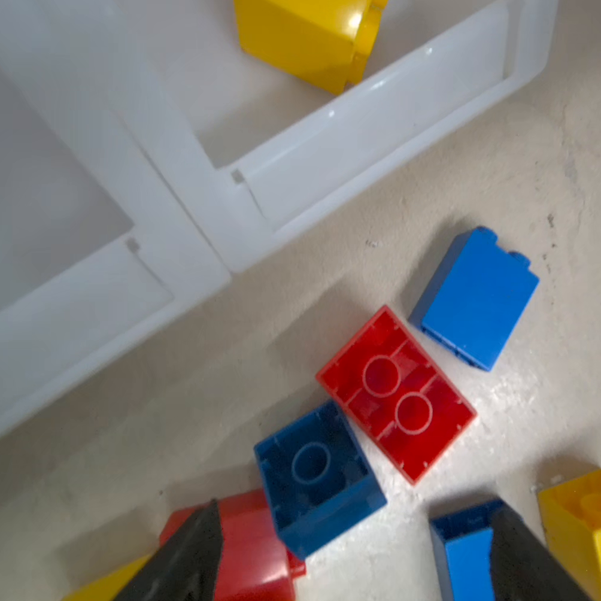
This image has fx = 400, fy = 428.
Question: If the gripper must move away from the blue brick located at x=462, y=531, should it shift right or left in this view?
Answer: left

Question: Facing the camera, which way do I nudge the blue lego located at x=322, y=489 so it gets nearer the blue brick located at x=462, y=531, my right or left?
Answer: left

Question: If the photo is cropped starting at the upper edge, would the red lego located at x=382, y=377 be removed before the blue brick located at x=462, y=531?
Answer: yes

